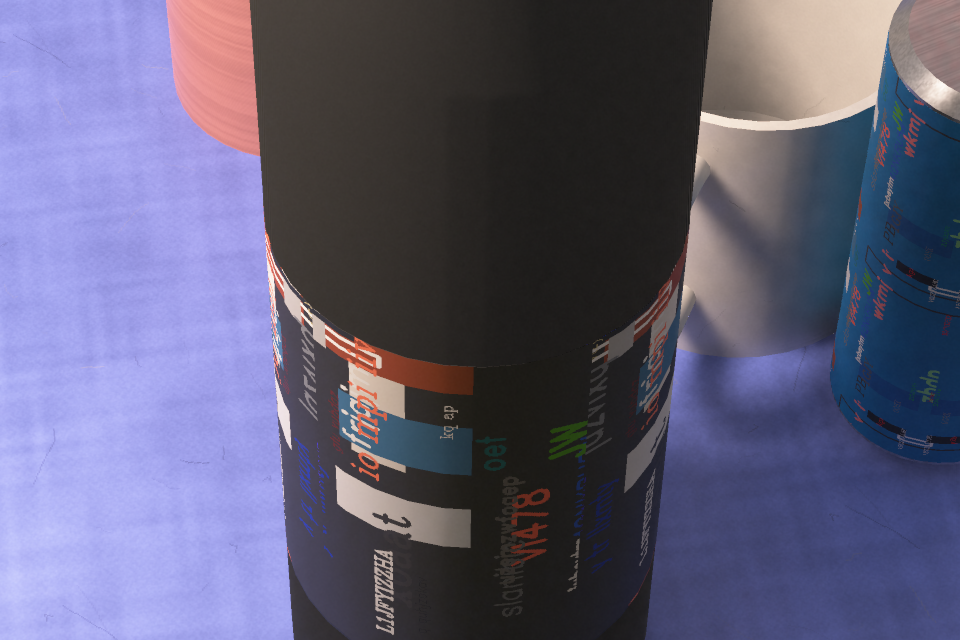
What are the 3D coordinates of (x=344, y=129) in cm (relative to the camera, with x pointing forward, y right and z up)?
(53.0, -2.5, 3.5)

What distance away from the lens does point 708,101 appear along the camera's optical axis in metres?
0.820

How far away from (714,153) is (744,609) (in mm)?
113

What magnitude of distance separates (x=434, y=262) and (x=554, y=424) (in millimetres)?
59

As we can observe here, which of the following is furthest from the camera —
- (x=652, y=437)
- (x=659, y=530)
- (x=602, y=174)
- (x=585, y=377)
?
(x=659, y=530)

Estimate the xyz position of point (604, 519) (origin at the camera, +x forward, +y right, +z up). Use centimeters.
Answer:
(63.1, 2.7, -4.3)

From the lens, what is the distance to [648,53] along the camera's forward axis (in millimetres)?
520

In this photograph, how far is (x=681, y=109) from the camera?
0.547 metres

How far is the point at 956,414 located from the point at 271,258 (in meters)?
0.214

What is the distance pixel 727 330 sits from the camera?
2.505 feet

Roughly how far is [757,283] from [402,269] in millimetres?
213

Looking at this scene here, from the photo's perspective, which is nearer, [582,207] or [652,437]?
[582,207]

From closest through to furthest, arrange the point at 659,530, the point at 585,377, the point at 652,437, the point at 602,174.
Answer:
1. the point at 602,174
2. the point at 585,377
3. the point at 652,437
4. the point at 659,530

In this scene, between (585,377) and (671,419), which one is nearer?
(585,377)

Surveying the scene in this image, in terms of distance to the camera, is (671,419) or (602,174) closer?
(602,174)

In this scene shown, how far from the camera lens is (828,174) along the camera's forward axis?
721mm

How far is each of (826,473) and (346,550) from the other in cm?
16.2

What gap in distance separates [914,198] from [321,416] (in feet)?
0.519

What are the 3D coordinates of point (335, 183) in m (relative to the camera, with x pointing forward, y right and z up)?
(0.544, -0.027, 0.026)

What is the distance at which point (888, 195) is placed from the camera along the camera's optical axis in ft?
2.247

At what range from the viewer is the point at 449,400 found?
58.2cm

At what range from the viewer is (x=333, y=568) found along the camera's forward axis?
0.651 meters

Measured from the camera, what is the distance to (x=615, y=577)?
0.656 m
